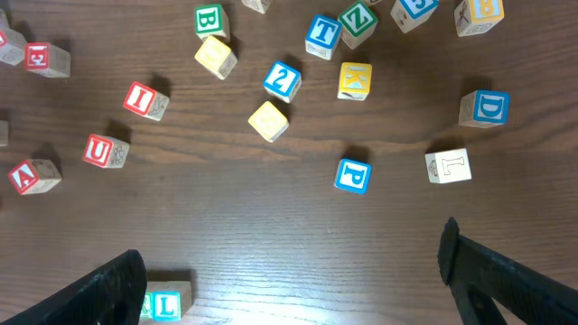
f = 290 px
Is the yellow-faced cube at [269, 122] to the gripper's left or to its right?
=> left
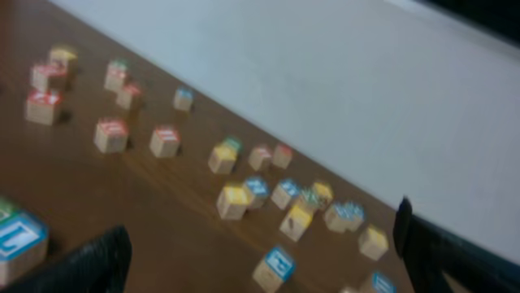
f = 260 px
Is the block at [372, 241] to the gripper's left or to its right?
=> right
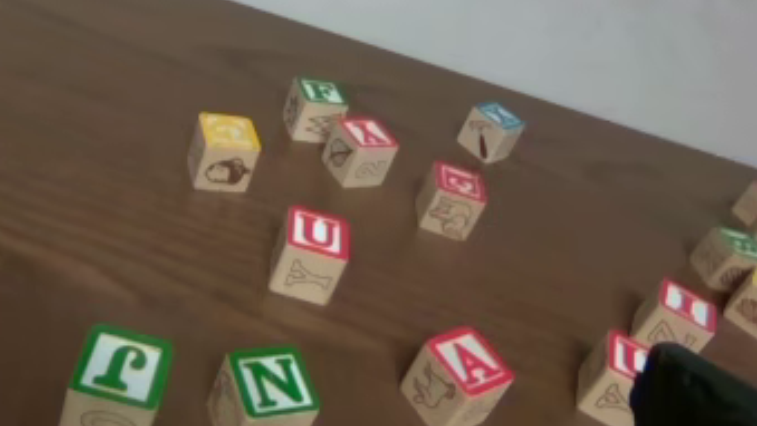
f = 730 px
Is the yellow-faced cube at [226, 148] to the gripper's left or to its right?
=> left
